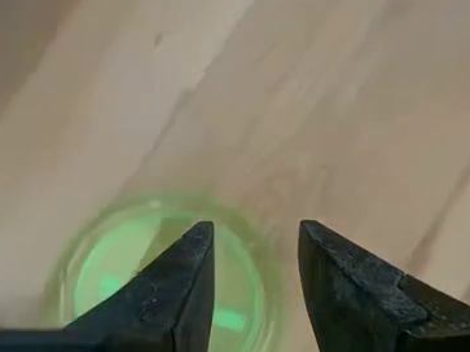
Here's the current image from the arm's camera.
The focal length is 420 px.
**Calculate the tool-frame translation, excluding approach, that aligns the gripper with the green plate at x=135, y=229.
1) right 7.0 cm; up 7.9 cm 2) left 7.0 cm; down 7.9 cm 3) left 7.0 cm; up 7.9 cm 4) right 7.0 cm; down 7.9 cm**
2

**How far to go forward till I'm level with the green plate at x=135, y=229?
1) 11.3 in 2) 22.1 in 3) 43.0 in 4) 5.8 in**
4

